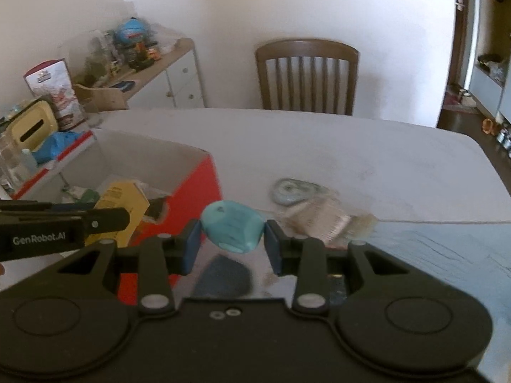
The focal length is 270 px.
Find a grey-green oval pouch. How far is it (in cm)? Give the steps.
Position in the image: (294, 189)
Endpoints: (269, 196), (320, 185)
Apparent span = sqrt((320 - 269)**2 + (196 - 185)**2) = 52 px
True span ~ 7.3 cm
Depth = focal length * true span / apparent span = 270 * 7.3 / 52 = 37.9 cm
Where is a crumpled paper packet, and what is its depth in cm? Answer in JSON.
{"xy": [321, 216], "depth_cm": 28.9}
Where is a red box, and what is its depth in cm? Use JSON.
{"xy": [201, 190], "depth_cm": 29.4}
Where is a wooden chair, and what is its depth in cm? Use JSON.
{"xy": [305, 77], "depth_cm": 101.4}
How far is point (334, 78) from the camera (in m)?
0.971
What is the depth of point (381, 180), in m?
0.356
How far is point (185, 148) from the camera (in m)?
0.316
